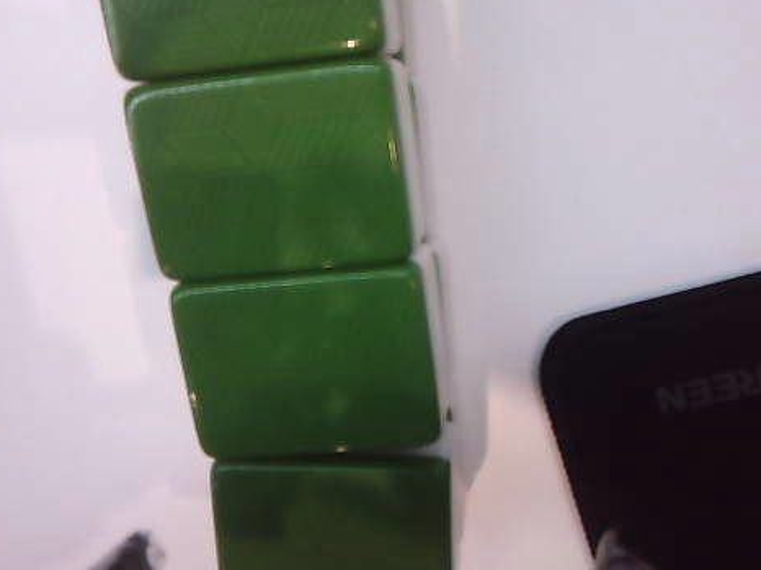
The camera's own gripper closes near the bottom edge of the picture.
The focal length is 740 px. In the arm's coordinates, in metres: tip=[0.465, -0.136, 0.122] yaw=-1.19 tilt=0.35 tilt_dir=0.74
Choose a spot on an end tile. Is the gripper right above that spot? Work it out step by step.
End tile: at (332, 539)
Going straight down, the gripper lands at: (411, 457)
Offset right in the picture: about -0.014 m
Offset up in the picture: about -0.017 m
Picture right, in the arm's axes = (cos(yaw), sin(yaw)) = (cos(-1.19), sin(-1.19)) = (0.372, -0.928)
Picture up, in the arm's axes = (-sin(yaw), cos(yaw)) = (0.928, 0.372)
Move = offset right * picture right + offset up * picture up = -0.014 * (0.372, -0.928) + (-0.017) * (0.928, 0.372) = (-0.021, 0.007) m
Target = tip + move = (0.465, -0.136) + (-0.021, 0.007) = (0.444, -0.129) m
Distance to move = sqrt((-0.021)^2 + 0.007^2) = 0.022 m
Lined up (within 0.02 m)? 0.022 >= 0.02, so no
